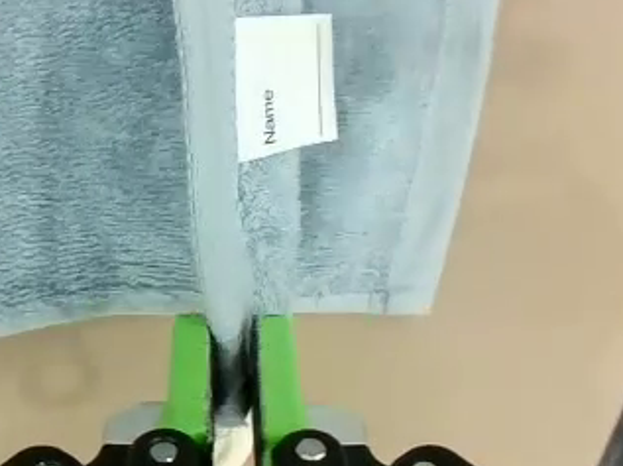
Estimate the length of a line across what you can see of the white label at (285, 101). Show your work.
Real size ~ 3.3 cm
Opposite edges: (282, 17), (287, 150)
Apparent size = sqrt((287 - 282)**2 + (150 - 17)**2) = 133 px
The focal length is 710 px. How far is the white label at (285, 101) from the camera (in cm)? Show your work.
Distance = focal length * real size / apparent size = 710 * 3.3 / 133 = 17.6 cm
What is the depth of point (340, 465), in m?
0.098
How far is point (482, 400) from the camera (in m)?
0.251
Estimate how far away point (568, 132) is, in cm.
21.7
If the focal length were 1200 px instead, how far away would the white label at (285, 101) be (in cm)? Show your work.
Distance = focal length * real size / apparent size = 1200 * 3.3 / 133 = 29.8 cm
